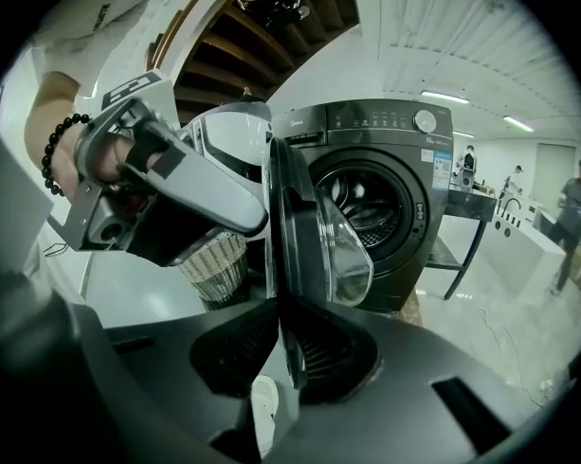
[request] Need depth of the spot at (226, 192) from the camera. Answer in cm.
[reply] 7.6 centimetres.
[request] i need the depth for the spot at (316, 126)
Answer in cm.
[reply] 37.7 centimetres.
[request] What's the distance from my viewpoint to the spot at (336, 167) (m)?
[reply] 0.416 metres.
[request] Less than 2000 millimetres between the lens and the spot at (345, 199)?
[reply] Yep.
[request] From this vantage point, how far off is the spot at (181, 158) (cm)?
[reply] 6.2 centimetres.
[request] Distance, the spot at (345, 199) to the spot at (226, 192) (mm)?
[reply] 882 millimetres.
